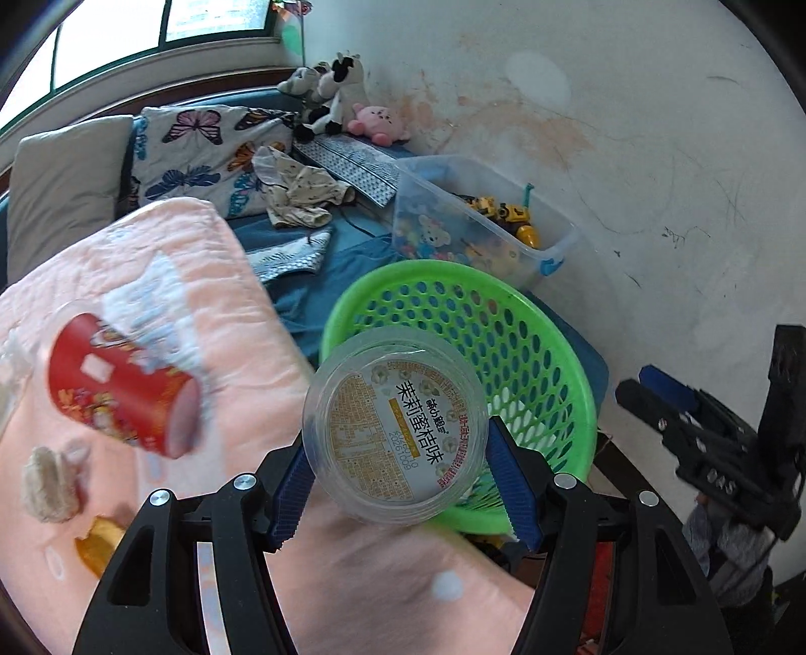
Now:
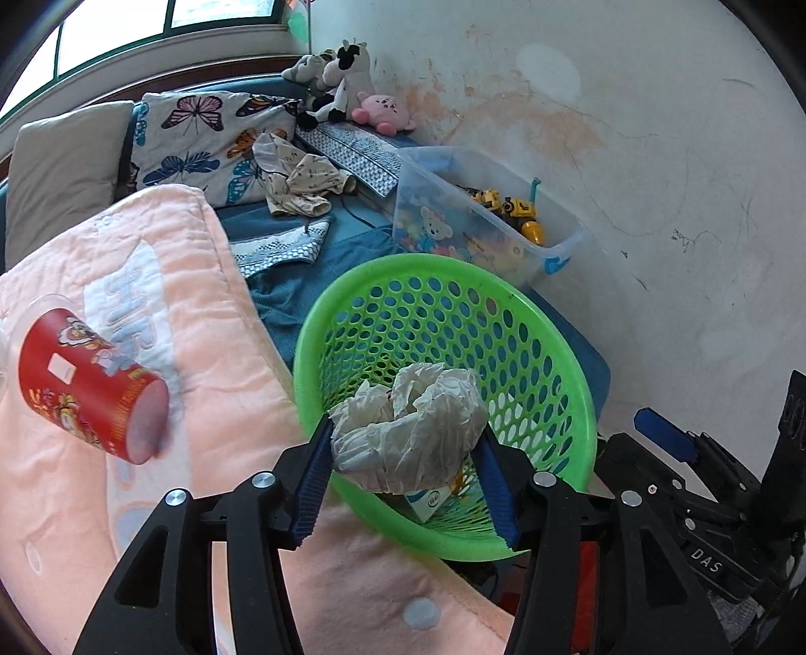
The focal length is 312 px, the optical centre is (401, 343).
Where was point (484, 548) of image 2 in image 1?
[500, 521]
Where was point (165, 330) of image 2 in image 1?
[191, 335]
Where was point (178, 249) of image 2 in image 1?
[197, 259]
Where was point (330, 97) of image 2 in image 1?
[326, 109]
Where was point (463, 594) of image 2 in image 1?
[484, 567]
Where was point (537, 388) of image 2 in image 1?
[538, 381]
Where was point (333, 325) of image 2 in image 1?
[350, 327]
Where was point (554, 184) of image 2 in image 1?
[546, 188]
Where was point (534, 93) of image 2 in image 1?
[524, 100]
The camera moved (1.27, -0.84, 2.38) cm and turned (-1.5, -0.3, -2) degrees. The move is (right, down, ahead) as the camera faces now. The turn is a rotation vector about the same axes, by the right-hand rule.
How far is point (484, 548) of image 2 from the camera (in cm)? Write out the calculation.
Same point in image 1: (500, 521)
Lens distortion: too large to triangulate
Estimated depth: about 15.3 cm
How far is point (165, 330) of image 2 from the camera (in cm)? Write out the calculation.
Same point in image 1: (191, 335)
Lens distortion: too large to triangulate
Estimated depth: about 19.5 cm
